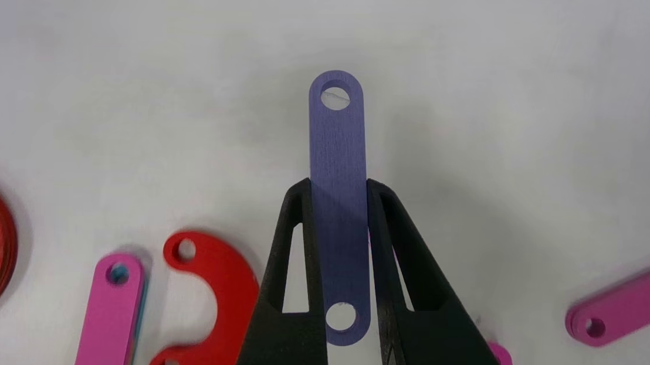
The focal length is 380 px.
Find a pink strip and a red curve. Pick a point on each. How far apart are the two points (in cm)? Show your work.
Pink strip: pixel (105, 334), depth ≈ 15.7 cm
Red curve: pixel (236, 308), depth ≈ 16.2 cm
Difference in the image plane ≈ 5.4 cm
Depth difference = 16.2 - 15.7 = 0.5 cm
Distance = √(difference in the image plane² + depth difference²) = √(5.4² + 0.5²) = 5.4 cm
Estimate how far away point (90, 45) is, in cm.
17.8
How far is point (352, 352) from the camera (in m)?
0.170
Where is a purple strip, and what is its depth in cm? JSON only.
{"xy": [337, 140], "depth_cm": 12.4}
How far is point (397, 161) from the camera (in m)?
0.178
